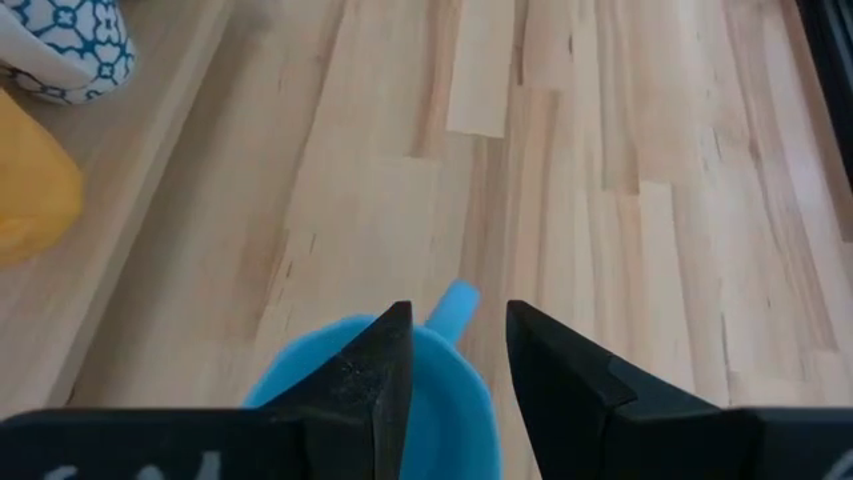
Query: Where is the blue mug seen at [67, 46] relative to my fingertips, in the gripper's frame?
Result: Move 7.4 in to the left, 2.9 in up and 5.4 in forward.
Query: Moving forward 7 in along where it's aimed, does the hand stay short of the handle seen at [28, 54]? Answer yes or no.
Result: no
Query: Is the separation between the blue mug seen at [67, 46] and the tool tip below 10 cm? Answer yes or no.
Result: no
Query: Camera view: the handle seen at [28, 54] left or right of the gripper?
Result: It's left for the handle seen at [28, 54].
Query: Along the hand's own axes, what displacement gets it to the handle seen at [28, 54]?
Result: The TCP reaches the handle seen at [28, 54] after a tool-frame translation of 7.9 in to the left, 2.7 in up and 5.0 in forward.
